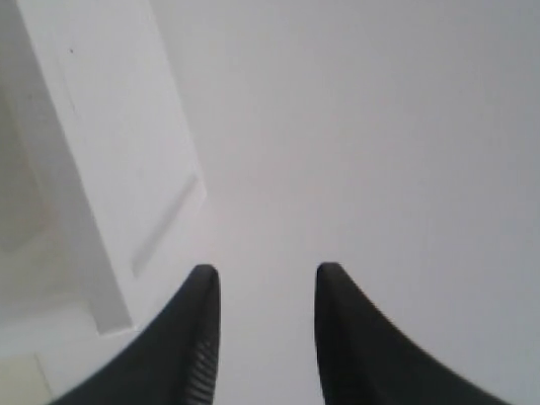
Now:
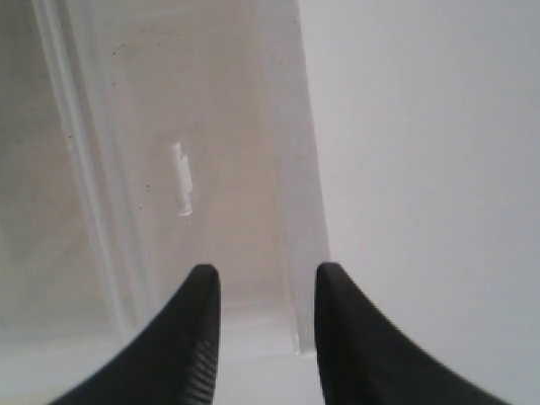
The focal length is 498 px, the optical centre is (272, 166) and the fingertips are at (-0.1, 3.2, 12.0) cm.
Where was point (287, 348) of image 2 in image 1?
[89, 330]
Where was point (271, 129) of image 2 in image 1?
[32, 151]
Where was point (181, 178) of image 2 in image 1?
out of view
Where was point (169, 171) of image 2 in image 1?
out of view
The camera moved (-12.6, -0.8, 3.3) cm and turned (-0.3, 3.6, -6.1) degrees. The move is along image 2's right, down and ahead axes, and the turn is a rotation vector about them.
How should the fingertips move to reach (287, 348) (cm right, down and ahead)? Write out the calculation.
Same point in image 1: (89, 330)
Lens distortion: small
With the camera's turn undone = (89, 330) rotated by (0.3, -3.6, 6.1) degrees = (36, 309)
Disparity in x = 36 - 287 = -251 px
Pixels from centre = 36 - 272 = -236 px
Depth = (focal length * move right - pixels from centre * move ahead) / disparity = (498 * (-12.6) - (-236) * 3.3) / (-251) = (-6274.8 - (-778.8)) / (-251) = -5496 / (-251) = 21.9 cm
Right of the camera = (x - centre x) * depth / focal length = (287 - 272) * 21.9 / 498 = 0.7 cm
Down from the camera = (y - centre y) * depth / focal length = (348 - 166) * 21.9 / 498 = 8.0 cm
Offset = (right, down, depth) - fingertips = (0.7, 8.0, 21.9) - (-0.1, 3.2, 12.0) = (0.8, 4.8, 9.9) cm
Between the fingers? no
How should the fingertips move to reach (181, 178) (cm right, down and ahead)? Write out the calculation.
Same point in image 1: out of view, so can't triangulate
Estimated depth: about 21.4 cm
Right of the camera = (x - centre x) * depth / focal length = (181 - 272) * 21.4 / 498 = -3.9 cm
Down from the camera = (y - centre y) * depth / focal length = (178 - 166) * 21.4 / 498 = 0.5 cm
Offset = (right, down, depth) - fingertips = (-3.9, 0.5, 21.4) - (-0.1, 3.2, 12.0) = (-3.8, -2.7, 9.4) cm
Between the fingers? no
